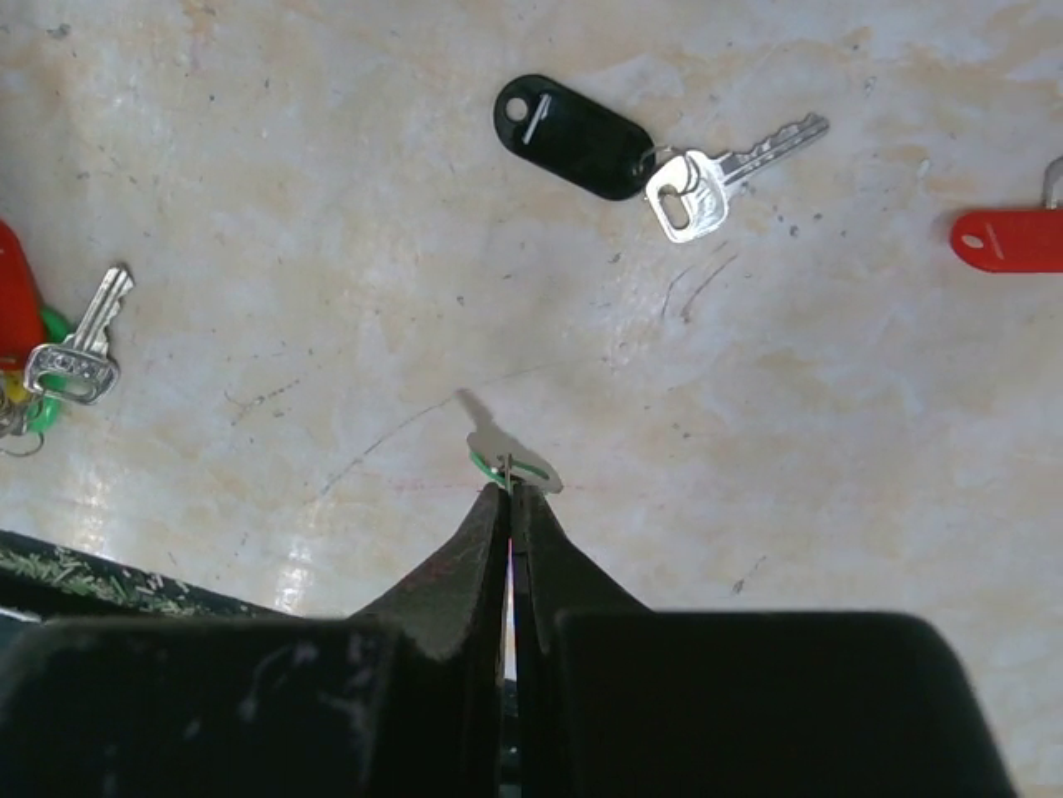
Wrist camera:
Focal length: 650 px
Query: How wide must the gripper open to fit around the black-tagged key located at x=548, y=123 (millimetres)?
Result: The breadth of the black-tagged key located at x=548, y=123 is about 22 millimetres.
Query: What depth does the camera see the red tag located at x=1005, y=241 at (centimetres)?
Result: Measured from the camera, the red tag located at x=1005, y=241 is 18.7 centimetres away.
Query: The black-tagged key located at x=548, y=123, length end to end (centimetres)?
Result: Measured end to end, the black-tagged key located at x=548, y=123 is approximately 4.8 centimetres.
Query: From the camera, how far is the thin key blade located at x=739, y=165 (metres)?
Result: Measured from the camera, the thin key blade located at x=739, y=165 is 0.188 metres away.
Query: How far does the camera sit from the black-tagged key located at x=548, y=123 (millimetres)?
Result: From the lens, the black-tagged key located at x=548, y=123 is about 183 millimetres away.
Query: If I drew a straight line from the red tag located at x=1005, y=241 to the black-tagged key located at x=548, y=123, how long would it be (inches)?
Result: The real-world distance between the red tag located at x=1005, y=241 and the black-tagged key located at x=548, y=123 is approximately 5.4 inches.
